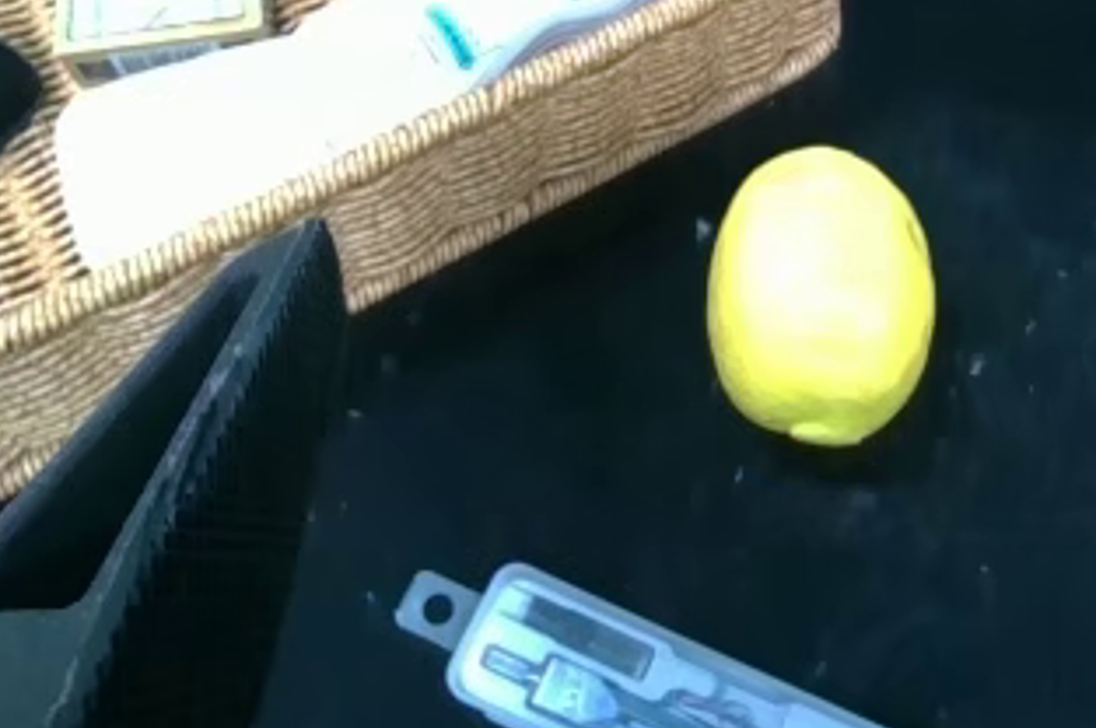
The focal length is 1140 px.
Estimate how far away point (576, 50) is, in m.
0.298
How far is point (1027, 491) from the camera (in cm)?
31.5
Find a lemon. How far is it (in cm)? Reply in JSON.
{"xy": [821, 295], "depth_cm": 27.9}
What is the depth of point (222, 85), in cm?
32.6
